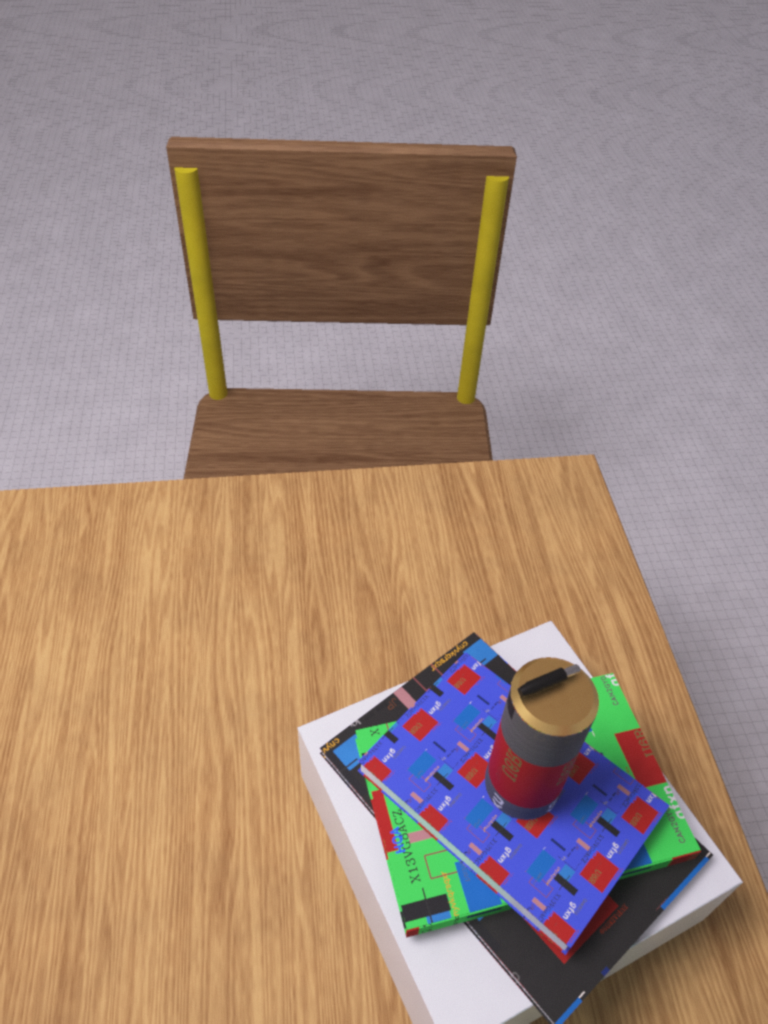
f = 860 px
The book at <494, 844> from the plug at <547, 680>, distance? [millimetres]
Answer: 150
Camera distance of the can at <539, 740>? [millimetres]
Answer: 507
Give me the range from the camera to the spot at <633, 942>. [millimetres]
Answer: 577
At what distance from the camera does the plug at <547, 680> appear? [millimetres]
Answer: 508
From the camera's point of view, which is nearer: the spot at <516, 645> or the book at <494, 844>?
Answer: book at <494, 844>
